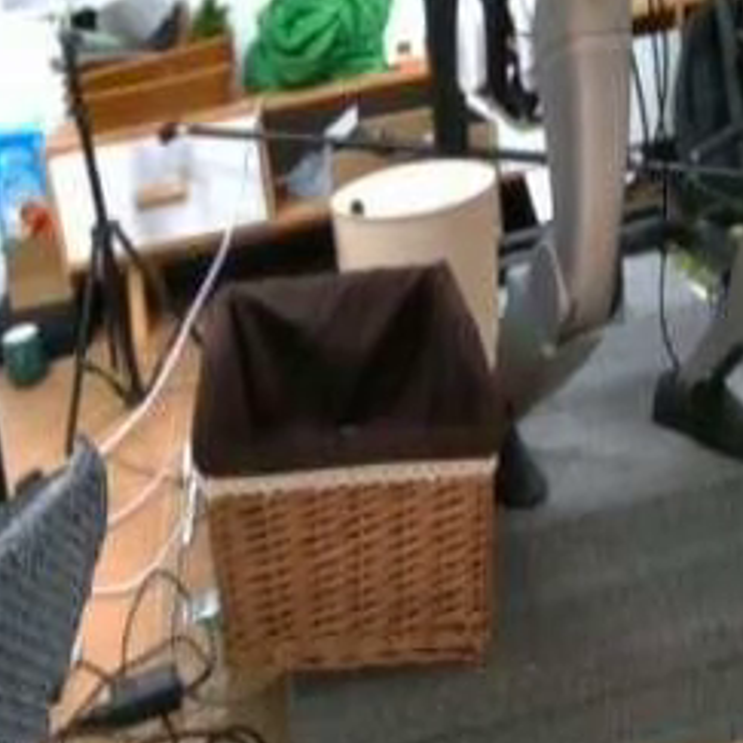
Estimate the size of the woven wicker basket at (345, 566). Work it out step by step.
Real size ~ 29.1 cm
Opposite edges: (217, 574), (491, 559)
Apparent size = sqrt((491 - 217)**2 + (574 - 559)**2) = 274 px
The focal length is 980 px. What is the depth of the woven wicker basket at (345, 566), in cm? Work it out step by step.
Depth = focal length * real size / apparent size = 980 * 29.1 / 274 = 104.1 cm
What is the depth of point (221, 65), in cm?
226.2
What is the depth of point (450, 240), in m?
1.423
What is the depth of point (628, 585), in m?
1.155
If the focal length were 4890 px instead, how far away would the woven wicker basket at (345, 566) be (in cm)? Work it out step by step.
Depth = focal length * real size / apparent size = 4890 * 29.1 / 274 = 519.3 cm
